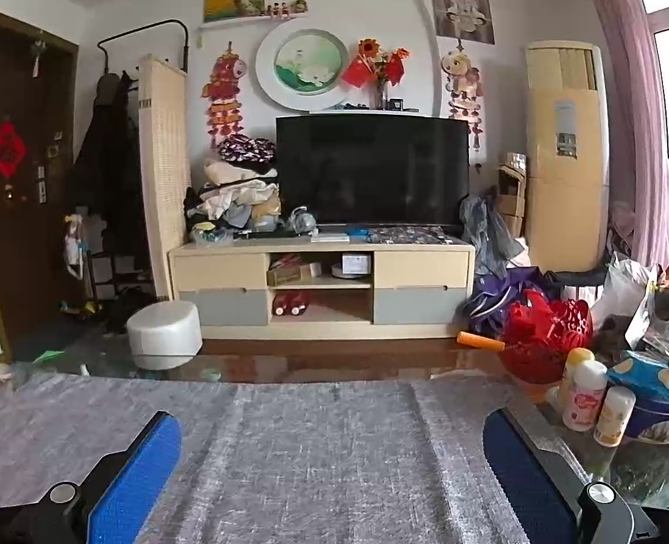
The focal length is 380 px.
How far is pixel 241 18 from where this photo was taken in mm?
1950

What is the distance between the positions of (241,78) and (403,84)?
0.98 m

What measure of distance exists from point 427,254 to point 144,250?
160.8 centimetres

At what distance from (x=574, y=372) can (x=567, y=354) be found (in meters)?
0.07

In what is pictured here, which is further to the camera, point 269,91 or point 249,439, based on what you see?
point 269,91

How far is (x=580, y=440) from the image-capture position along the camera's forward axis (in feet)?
1.43

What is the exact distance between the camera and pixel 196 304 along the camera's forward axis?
5.859ft

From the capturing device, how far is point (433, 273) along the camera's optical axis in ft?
5.70

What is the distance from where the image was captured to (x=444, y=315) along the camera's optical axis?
1.78m

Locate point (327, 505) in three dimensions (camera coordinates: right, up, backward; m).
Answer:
(-0.007, -0.265, -0.370)

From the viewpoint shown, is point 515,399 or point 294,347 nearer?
point 515,399

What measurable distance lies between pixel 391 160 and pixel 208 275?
1.17 metres

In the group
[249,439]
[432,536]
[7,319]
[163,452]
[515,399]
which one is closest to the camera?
[163,452]

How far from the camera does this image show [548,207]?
70.61 inches

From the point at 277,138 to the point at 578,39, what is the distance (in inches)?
88.59

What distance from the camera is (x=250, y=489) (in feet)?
1.28

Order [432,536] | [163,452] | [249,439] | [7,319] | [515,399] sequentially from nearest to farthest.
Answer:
[163,452]
[432,536]
[249,439]
[515,399]
[7,319]

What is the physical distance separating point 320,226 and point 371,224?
0.28 metres

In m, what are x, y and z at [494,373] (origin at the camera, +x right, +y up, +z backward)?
(0.312, -0.190, -0.664)

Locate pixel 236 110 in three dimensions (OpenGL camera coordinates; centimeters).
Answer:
(-58.5, 99.8, -209.5)

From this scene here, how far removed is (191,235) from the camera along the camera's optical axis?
1965 mm

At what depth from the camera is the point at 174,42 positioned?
6.420ft

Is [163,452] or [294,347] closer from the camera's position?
[163,452]
